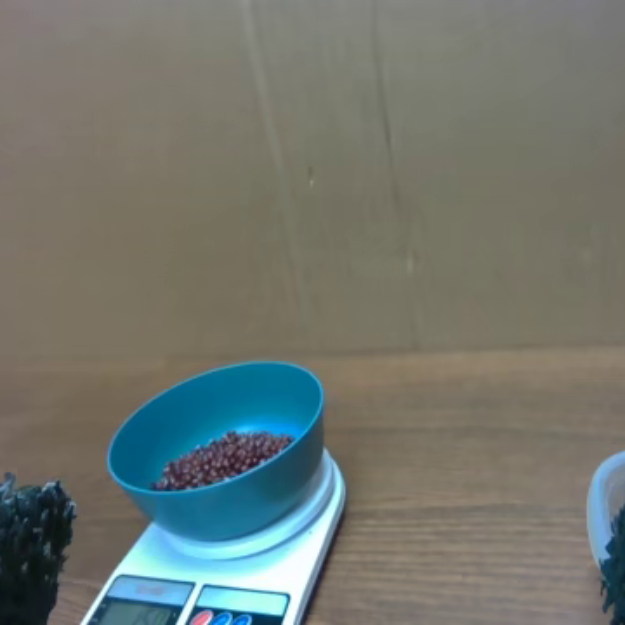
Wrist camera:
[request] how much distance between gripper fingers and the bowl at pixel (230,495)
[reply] 0.293 meters
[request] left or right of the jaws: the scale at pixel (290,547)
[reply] left
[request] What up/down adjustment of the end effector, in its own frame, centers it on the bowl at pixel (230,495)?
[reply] down 0.190 meters
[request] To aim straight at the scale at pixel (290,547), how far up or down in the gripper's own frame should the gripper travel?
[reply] down 0.250 meters
